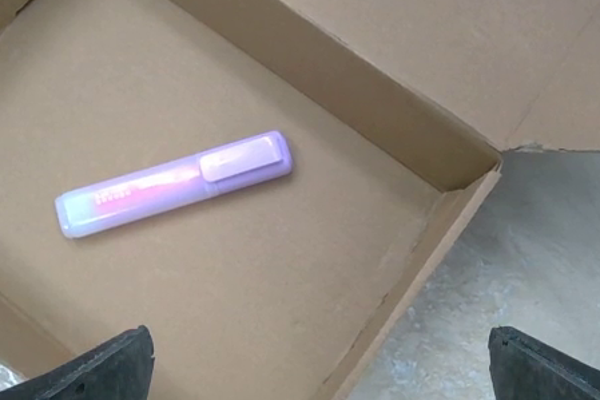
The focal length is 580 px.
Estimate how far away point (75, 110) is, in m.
0.306
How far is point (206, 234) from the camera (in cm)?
29.7
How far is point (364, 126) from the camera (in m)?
0.303
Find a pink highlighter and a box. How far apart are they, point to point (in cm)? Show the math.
Pink highlighter: pixel (233, 166), depth ≈ 28.7 cm
Box: pixel (425, 28), depth ≈ 27.0 cm
Gap in the image plane ≈ 11.2 cm
Depth gap = 28.7 − 27.0 = 1.7 cm
Distance = √(gap in the image plane² + depth gap²) = √(11.2² + 1.7²) = 11.3 cm
